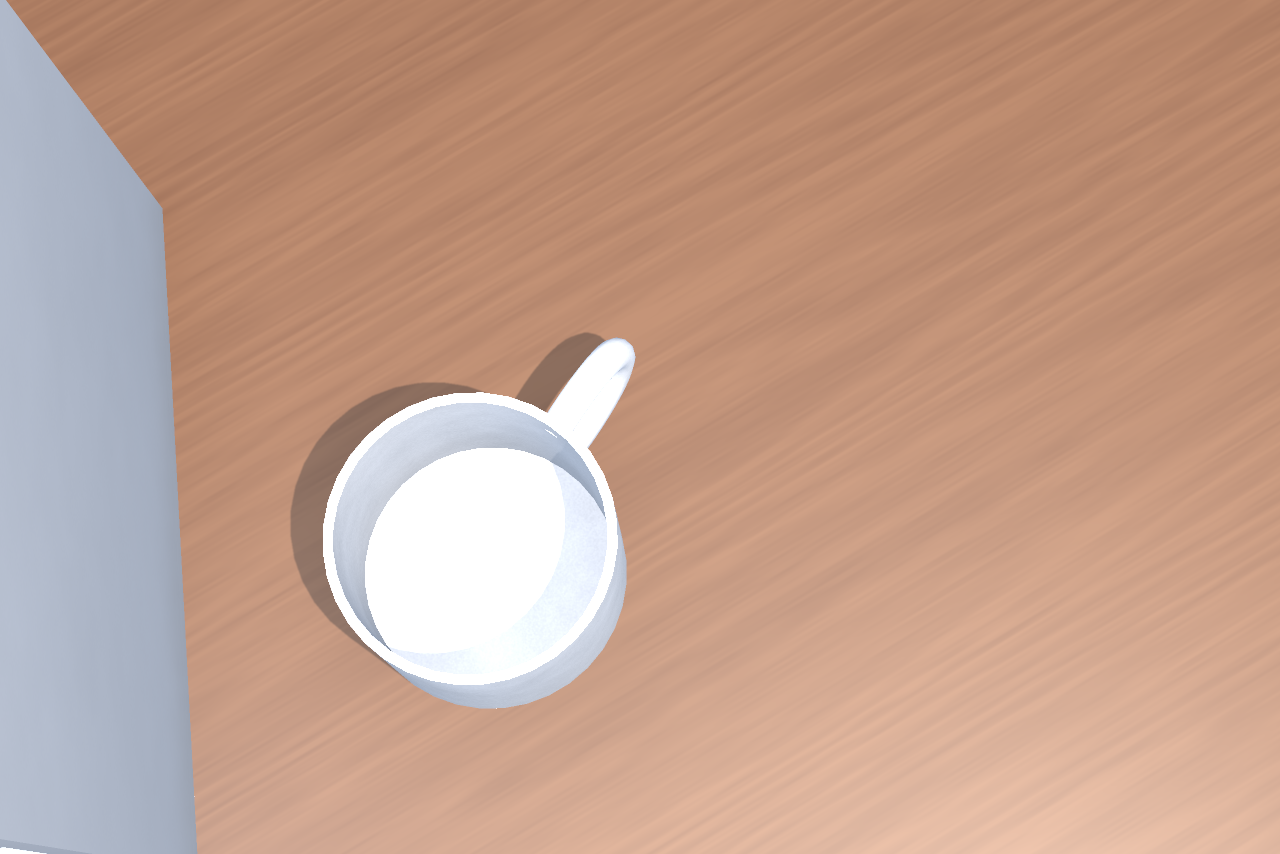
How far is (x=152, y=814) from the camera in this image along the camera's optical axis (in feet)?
2.692

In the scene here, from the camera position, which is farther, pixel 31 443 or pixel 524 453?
pixel 524 453

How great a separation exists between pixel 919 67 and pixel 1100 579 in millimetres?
181

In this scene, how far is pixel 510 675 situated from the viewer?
2.671ft

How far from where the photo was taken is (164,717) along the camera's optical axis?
85.2 cm

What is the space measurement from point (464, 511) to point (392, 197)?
0.109m

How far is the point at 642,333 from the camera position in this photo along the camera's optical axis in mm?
913

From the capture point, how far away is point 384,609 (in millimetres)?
895

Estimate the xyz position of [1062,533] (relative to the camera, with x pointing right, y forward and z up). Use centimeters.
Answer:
(13.6, 89.7, -3.4)

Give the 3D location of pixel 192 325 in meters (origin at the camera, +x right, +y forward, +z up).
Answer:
(-0.148, 0.918, 0.033)

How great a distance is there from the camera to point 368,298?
0.918 metres

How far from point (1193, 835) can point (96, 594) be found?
352 mm

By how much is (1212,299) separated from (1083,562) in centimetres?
9.7

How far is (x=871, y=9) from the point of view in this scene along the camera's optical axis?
932mm

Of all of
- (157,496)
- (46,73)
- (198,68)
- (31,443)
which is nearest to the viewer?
(31,443)

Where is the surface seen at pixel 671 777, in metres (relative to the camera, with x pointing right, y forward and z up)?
(0.010, 0.886, -0.112)

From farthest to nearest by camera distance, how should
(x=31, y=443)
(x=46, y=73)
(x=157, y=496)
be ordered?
1. (x=157, y=496)
2. (x=46, y=73)
3. (x=31, y=443)

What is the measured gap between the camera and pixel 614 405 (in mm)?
885

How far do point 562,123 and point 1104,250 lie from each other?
184 mm

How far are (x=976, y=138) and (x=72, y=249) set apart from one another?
309 millimetres

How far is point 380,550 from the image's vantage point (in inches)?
35.37

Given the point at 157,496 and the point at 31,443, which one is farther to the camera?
the point at 157,496

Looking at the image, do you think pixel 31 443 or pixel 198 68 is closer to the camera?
pixel 31 443
